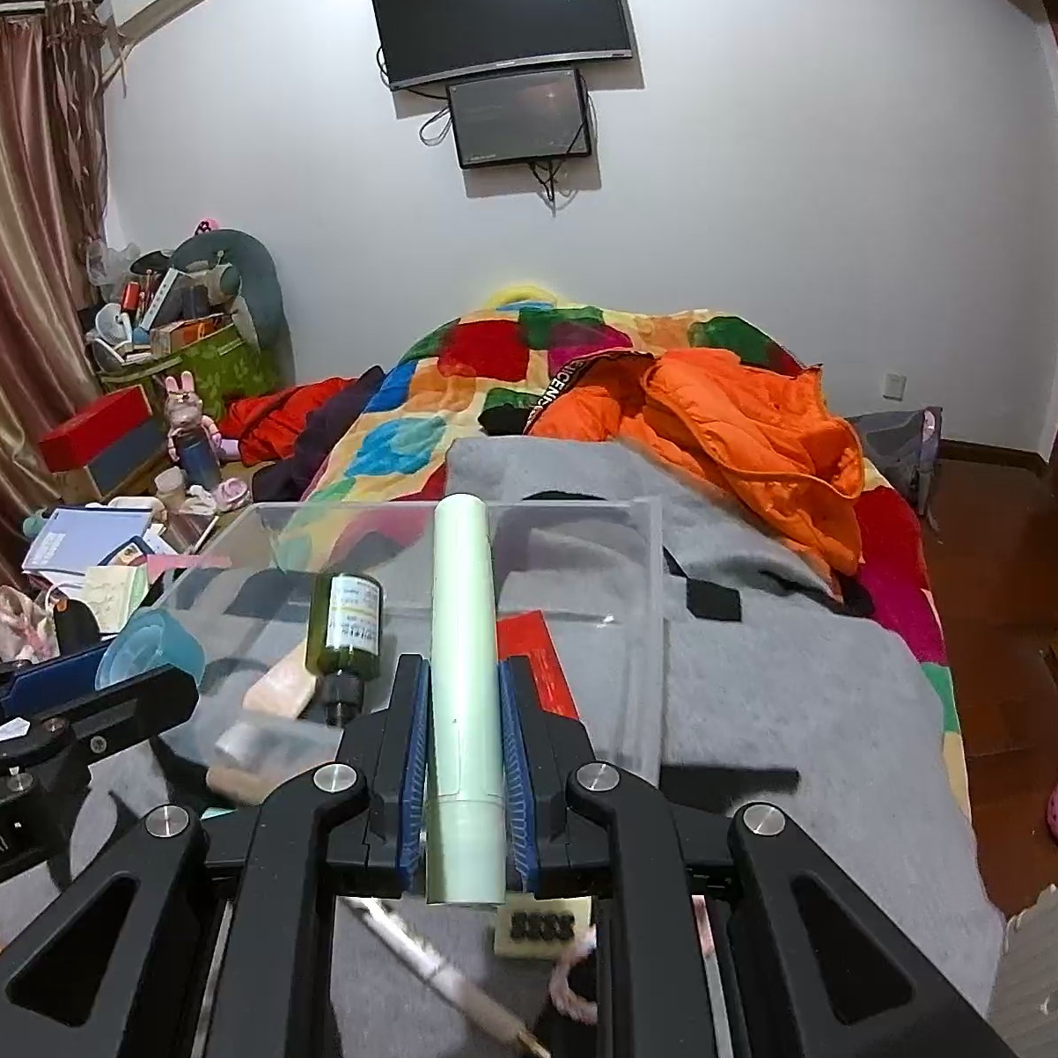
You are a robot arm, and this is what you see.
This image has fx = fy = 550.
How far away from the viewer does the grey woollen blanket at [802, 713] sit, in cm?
21.5 cm, roughly.

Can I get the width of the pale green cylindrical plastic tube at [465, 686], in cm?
I'd put it at 1.4 cm.

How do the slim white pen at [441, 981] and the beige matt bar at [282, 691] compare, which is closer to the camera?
That would be the slim white pen.

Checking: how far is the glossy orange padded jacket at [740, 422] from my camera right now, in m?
Roughly 0.456 m.

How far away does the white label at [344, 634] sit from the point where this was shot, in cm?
Looks like 26.7 cm.

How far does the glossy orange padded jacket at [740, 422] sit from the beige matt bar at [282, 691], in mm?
Just about 448 mm.

